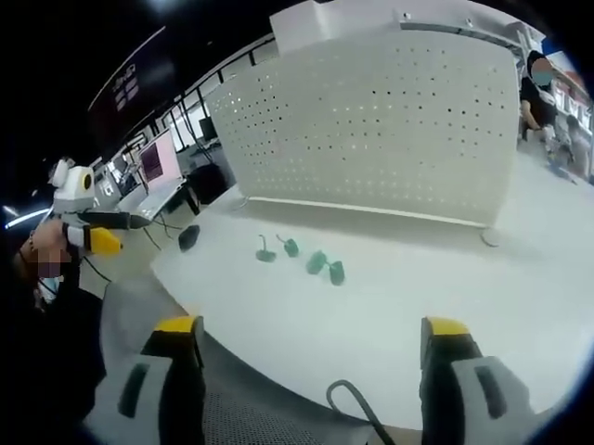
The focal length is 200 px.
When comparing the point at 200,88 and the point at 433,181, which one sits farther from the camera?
the point at 200,88

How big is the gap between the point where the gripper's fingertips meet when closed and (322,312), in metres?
0.162

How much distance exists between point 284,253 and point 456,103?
0.425m

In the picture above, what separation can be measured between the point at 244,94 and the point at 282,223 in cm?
33.4

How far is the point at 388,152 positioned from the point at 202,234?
534mm

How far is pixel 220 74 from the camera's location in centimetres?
326.1

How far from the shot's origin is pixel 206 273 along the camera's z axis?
1.295 ft

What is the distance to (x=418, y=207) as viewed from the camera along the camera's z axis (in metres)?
0.364

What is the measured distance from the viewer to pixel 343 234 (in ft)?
1.297

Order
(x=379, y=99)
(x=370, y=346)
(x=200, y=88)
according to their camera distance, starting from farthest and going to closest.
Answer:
(x=200, y=88)
(x=379, y=99)
(x=370, y=346)

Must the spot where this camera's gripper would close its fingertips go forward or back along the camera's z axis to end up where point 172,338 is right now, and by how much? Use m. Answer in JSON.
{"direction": "back", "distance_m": 0.061}

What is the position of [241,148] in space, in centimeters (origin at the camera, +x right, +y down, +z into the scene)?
(-18.7, -21.6, 48.7)

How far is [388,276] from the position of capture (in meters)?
0.292

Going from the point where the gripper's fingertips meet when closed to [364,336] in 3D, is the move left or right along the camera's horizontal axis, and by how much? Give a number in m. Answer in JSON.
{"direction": "right", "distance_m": 0.062}

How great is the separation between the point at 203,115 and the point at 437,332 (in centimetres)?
611.9

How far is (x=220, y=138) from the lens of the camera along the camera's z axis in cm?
49.6

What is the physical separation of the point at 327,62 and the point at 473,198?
0.374 meters

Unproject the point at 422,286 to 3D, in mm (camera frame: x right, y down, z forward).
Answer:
(175, 93, 259)

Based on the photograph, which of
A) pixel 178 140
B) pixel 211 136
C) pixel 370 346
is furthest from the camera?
pixel 178 140

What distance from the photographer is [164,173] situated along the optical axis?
66.9cm

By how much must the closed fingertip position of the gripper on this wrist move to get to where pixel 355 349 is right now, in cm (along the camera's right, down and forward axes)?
(4.9, 10.4, 8.9)

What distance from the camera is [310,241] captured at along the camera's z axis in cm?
40.2

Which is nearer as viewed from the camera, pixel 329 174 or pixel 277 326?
pixel 277 326

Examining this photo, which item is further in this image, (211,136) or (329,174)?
(211,136)

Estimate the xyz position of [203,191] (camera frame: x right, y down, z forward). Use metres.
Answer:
(-1.552, -0.526, 2.545)

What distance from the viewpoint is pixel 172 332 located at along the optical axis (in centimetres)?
7.3

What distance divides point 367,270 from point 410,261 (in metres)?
0.078
